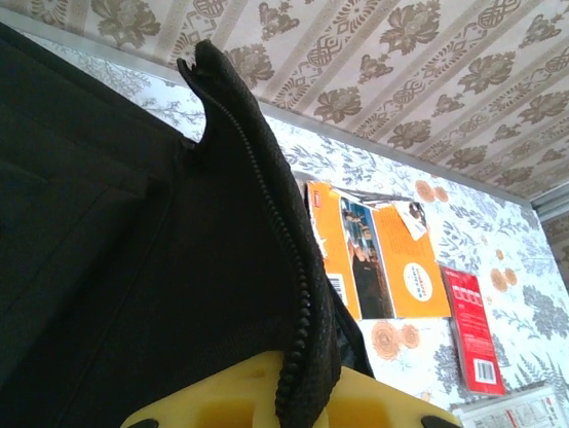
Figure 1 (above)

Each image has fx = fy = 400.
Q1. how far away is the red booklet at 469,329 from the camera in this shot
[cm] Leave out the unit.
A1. 51

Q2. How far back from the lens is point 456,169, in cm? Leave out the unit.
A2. 73

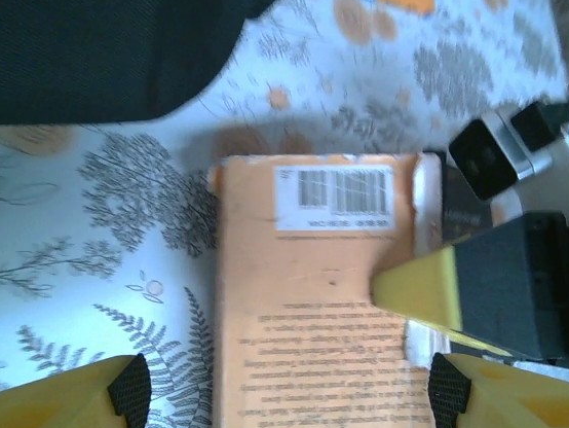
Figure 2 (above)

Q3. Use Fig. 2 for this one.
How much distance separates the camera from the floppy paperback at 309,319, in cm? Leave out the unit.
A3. 18

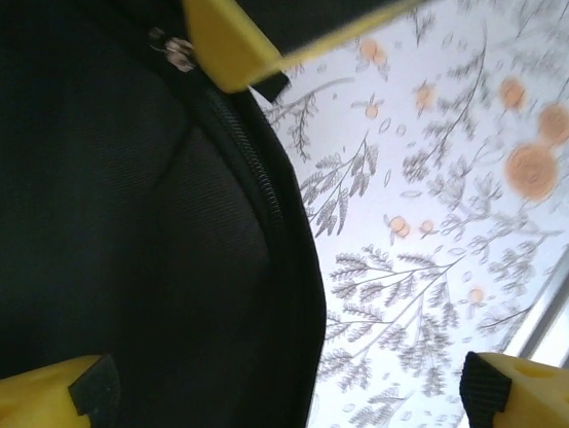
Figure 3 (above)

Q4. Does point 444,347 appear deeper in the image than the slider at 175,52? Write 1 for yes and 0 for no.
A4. 1

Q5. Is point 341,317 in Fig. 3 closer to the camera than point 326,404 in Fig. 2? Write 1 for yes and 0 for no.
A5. 0

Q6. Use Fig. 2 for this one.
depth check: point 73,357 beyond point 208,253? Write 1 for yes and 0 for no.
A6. 0

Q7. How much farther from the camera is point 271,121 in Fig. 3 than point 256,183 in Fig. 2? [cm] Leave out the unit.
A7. 6

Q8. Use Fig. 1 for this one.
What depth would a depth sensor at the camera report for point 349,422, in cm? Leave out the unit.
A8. 7

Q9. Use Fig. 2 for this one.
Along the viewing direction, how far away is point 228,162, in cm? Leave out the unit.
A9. 19

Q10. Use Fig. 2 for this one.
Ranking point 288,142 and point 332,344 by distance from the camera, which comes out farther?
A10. point 288,142

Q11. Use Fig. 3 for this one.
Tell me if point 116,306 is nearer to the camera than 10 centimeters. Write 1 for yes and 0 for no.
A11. 0

